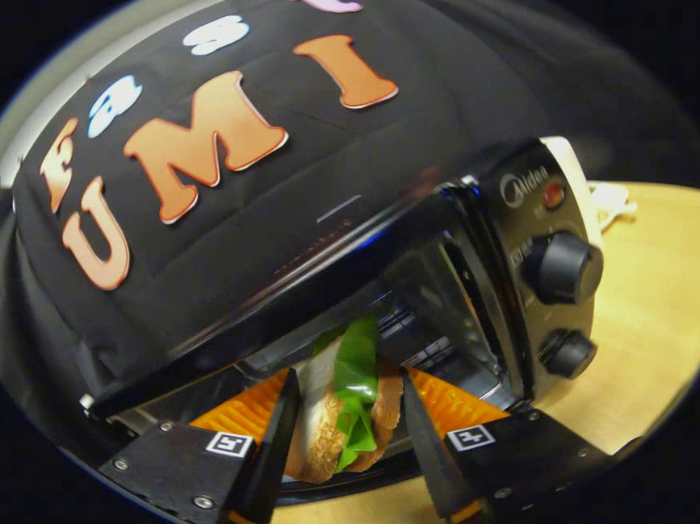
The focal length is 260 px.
Measured from the camera, the black cloth wall seen at x=220, y=204 is 489 mm away.
Point x=159, y=326 lies at a distance from the black cloth wall seen at x=220, y=204 of about 397 mm.
Point x=409, y=103 is at a depth of 487 mm.
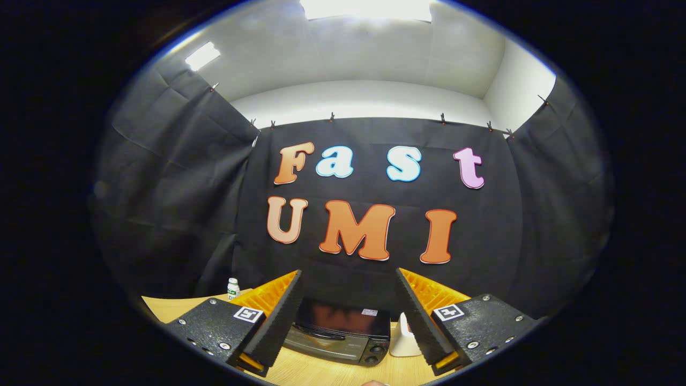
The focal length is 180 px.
Measured from the camera, the green label seen at x=233, y=288 is 460 mm away.
Point x=229, y=202 lies at a distance from point x=443, y=315 of about 1235 mm.
Point x=443, y=315 is at a depth of 60 mm.
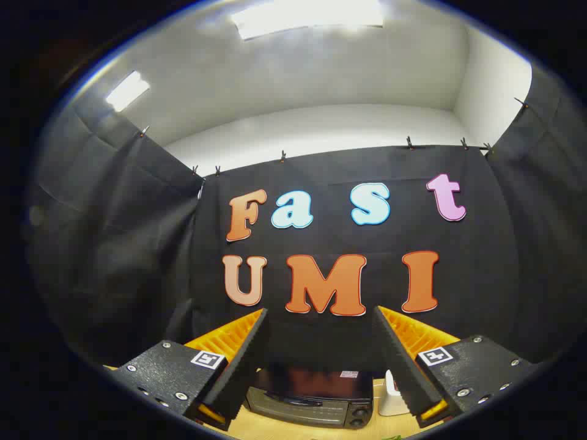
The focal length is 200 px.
Measured from the camera, point x=296, y=134 is 1912 mm away.
Point x=296, y=134 lies at a distance from point x=393, y=203 of about 1498 mm.
Point x=267, y=259 is at a depth of 928 mm.
